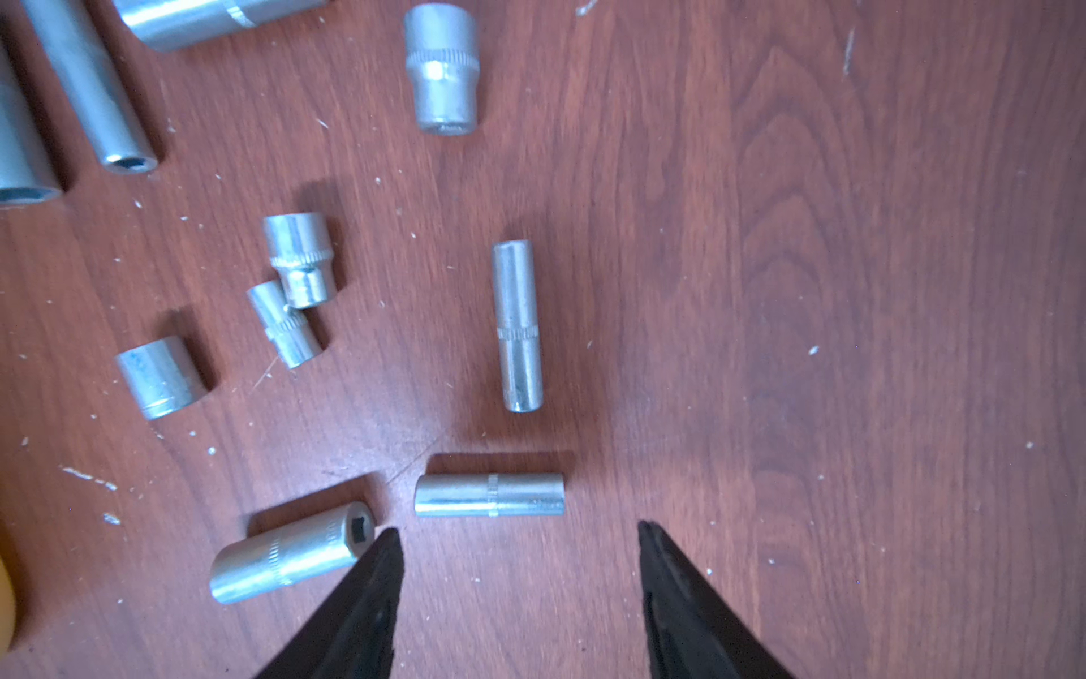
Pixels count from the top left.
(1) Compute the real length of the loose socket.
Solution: 46 mm
